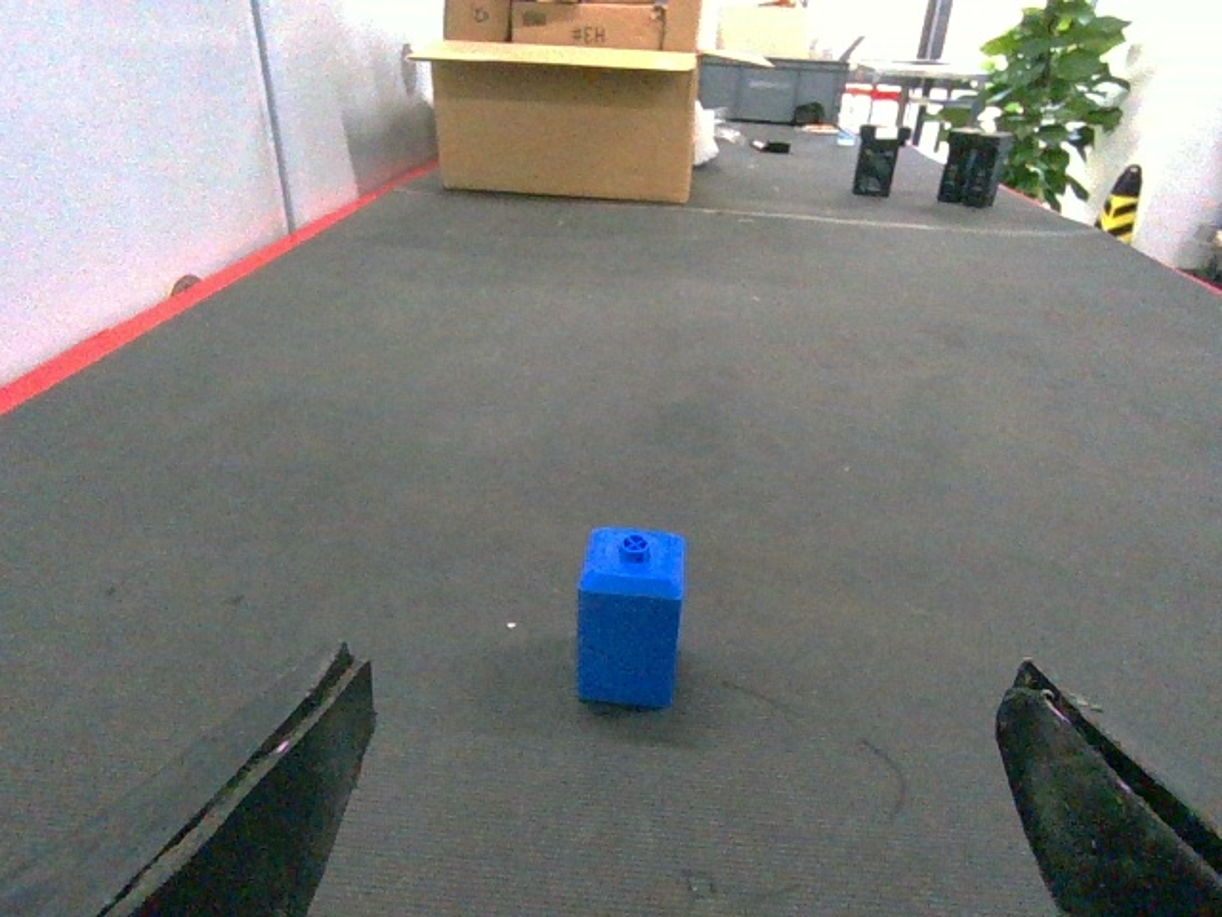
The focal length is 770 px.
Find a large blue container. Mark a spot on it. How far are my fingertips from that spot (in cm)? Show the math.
Where the fingertips would meet: pixel (694, 650), depth ≈ 10.0 cm
Large blue container: pixel (631, 591), depth ≈ 32.4 cm
Ahead = object depth - fingertip depth = 32.4 - 10.0 = 22.4 cm
Right of the fingertips ≈ -0.7 cm
Down from the fingertips ≈ 2.6 cm
Distance = √(ahead² + right² + down²) = √(22.4² + (-0.7)² + 2.6²) = 22.6 cm
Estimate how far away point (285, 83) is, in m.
1.064
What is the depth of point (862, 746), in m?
0.342
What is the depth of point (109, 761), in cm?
32.2
